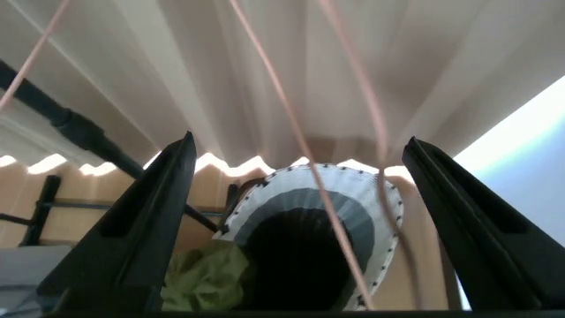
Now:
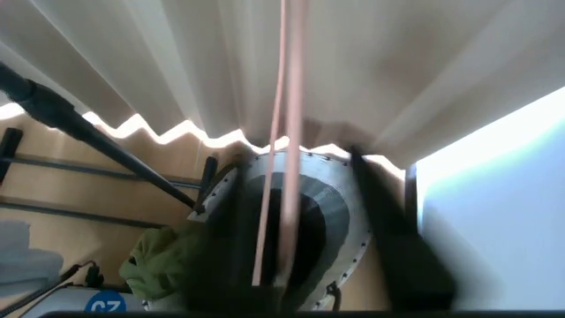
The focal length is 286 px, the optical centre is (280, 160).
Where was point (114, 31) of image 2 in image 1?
[137, 75]
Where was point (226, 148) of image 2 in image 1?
[247, 176]
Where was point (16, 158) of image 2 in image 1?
[55, 202]
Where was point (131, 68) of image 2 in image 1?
[153, 107]
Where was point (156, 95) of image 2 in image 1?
[177, 131]
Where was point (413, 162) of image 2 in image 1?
hidden
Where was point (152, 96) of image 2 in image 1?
[174, 132]
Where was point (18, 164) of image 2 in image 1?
[57, 208]
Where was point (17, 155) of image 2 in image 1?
[56, 199]
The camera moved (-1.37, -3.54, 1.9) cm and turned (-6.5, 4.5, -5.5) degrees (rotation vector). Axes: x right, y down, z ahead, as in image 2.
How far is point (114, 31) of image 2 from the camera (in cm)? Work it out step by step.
Same point in image 1: (137, 75)
Lens distortion: small
Corrected for the turn = (137, 75) rotated by (6.5, -4.5, 5.5) degrees = (112, 18)
Parallax in y = 18 − 31 = -13 px
Pixels from centre = 18 − 160 = -142 px
Depth = (focal length × move down − pixels from centre × move ahead) / parallax = (286 × (-3.54) − (-142) × 1.9) / (-13) = (-1012.44 − (-269.8)) / (-13) = -742.64 / (-13) = 57.1 cm
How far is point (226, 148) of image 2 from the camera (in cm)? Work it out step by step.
Same point in image 1: (247, 176)
Lens distortion: small
Corrected for the turn = (247, 176) rotated by (6.5, -4.5, 5.5) degrees = (224, 139)
Parallax in y = 139 − 148 = -9 px, too small to triangulate
Estimated depth ≈ 102.9 cm
